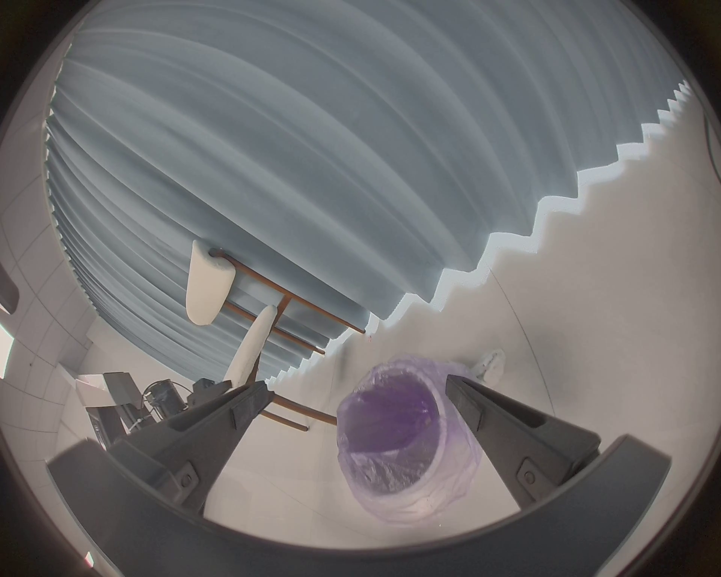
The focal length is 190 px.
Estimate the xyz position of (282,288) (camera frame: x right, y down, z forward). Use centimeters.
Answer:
(-29.1, -0.4, 71.2)

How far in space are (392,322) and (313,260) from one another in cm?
39.8

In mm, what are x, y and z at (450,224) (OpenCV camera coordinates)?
(233, -166, 456)

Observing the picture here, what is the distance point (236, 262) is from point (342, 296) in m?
0.437

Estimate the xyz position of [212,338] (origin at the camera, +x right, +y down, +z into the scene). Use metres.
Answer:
(-1.001, 0.332, 1.111)

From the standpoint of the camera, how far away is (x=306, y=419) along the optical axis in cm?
84.2

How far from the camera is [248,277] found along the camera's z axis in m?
0.763

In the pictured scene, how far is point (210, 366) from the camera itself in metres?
1.512

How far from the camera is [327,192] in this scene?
0.446 metres

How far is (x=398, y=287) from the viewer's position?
0.754m

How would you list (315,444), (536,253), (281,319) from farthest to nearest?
(281,319)
(315,444)
(536,253)

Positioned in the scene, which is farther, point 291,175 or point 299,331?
point 299,331

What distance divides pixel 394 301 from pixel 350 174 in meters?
0.489

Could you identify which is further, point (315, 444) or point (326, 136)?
point (315, 444)

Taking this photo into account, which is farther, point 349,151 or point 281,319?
point 281,319

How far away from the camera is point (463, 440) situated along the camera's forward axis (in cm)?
18.2

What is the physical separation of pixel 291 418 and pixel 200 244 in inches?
38.70

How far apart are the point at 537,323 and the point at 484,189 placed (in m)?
0.352

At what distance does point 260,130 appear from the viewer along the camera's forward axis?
355mm

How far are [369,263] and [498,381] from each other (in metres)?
0.522

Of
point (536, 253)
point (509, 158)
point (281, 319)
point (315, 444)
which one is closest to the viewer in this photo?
point (509, 158)

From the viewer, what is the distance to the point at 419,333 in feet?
2.089

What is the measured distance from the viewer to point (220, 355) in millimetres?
1299
